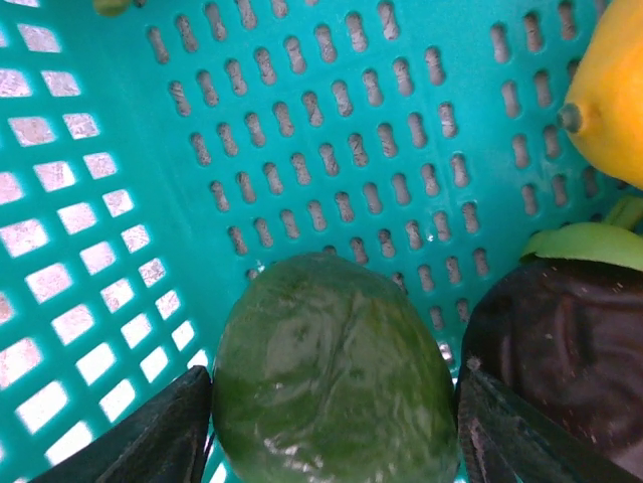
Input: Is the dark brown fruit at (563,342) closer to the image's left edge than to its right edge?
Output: no
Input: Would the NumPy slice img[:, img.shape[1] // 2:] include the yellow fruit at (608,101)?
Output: yes
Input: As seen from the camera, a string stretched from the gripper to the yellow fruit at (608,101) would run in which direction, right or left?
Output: right
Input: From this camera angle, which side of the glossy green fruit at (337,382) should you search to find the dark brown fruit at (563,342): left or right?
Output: right
